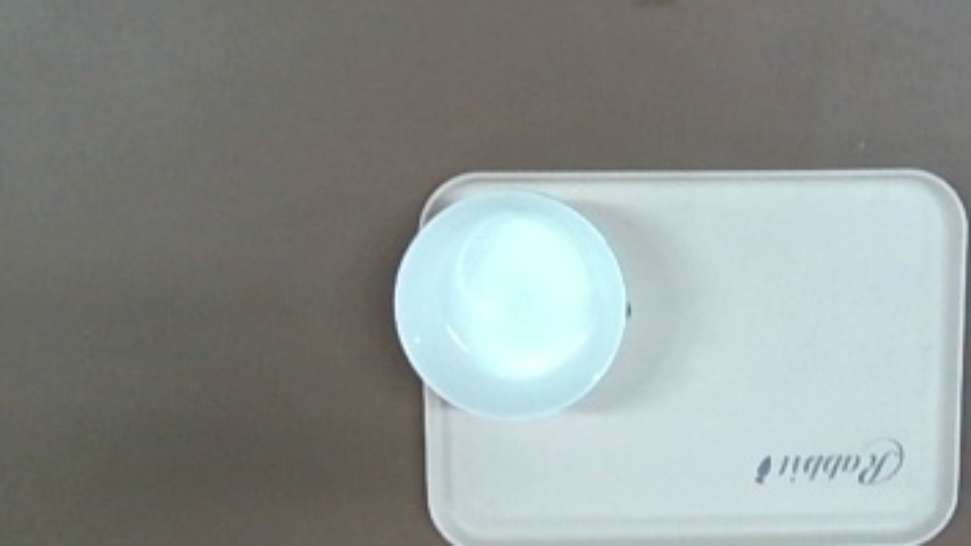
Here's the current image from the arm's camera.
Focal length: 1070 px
Q: For the white bowl seen at (511, 303), is its width over 2 in?
(A) Yes
(B) No
A: (A)
